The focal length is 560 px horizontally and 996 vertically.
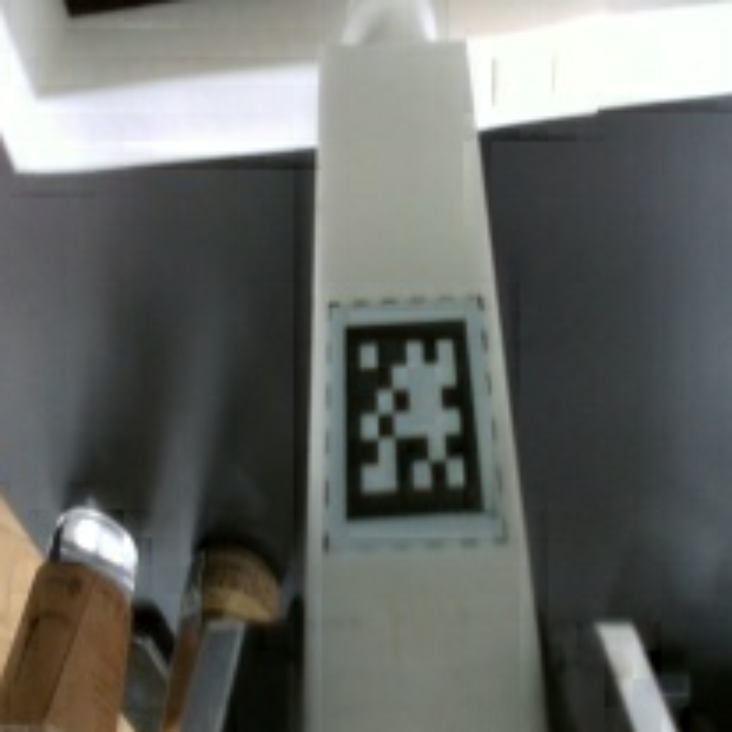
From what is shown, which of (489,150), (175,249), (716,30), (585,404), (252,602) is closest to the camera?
(716,30)

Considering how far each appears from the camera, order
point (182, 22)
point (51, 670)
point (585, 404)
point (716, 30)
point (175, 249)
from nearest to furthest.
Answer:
point (716, 30), point (182, 22), point (175, 249), point (585, 404), point (51, 670)

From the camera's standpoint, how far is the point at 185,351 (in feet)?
1.059

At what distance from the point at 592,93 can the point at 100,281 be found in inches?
9.69

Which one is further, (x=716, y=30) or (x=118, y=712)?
(x=118, y=712)

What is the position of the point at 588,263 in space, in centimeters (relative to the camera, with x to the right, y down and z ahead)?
(10.8, -2.8, 26.9)

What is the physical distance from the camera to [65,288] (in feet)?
1.005

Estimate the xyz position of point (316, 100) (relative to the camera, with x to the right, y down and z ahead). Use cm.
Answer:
(-1.8, -5.4, 20.3)

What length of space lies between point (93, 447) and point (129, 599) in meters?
0.080

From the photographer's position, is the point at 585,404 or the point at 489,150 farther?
the point at 585,404

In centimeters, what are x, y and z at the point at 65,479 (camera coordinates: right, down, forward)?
(-20.7, 4.4, 39.4)

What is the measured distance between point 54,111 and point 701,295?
0.953 feet

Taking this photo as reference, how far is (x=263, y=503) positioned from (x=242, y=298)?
11.7 cm

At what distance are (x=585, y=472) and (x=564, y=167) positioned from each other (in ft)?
0.466

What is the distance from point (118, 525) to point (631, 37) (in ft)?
1.241

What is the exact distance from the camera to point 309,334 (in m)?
0.307

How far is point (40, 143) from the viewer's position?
21.9cm

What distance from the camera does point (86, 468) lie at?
0.385 meters

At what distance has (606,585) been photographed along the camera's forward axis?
405 millimetres

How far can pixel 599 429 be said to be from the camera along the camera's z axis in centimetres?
32.6

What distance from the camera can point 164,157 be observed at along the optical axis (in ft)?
0.716

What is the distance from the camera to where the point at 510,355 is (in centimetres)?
30.2

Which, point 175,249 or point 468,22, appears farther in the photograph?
point 175,249
